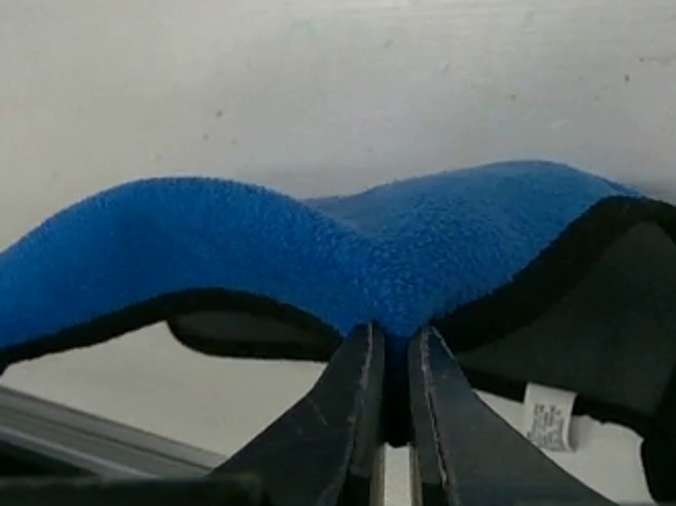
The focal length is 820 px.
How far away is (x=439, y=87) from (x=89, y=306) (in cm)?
19.3

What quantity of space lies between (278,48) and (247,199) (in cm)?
21.9

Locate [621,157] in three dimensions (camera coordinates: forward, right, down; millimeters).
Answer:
(302, 108, -36)

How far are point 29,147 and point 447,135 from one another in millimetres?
278

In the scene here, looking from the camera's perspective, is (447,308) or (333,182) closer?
(447,308)

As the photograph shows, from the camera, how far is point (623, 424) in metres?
0.32

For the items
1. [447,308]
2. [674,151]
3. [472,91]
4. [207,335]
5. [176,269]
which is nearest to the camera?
[447,308]

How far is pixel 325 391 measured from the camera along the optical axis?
0.11 metres

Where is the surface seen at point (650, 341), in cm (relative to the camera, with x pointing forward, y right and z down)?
(30.7, 12.1, 3.5)

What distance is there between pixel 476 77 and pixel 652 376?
13.9 centimetres

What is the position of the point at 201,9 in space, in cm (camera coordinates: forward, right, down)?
(40.4, -6.6, -12.0)

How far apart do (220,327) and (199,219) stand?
0.837 feet

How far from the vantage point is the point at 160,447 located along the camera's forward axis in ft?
1.58

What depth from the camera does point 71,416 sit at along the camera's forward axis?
0.52m

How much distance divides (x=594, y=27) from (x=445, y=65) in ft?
0.21

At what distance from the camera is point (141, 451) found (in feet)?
1.60

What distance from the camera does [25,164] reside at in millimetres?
502

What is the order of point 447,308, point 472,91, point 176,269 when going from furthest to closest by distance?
point 472,91, point 176,269, point 447,308

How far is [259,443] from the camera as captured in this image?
0.306 ft

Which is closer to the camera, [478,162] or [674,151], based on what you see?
[674,151]

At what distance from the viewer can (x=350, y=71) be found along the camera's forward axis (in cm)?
36.2

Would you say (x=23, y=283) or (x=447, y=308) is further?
(x=23, y=283)

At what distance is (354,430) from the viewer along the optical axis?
0.10m
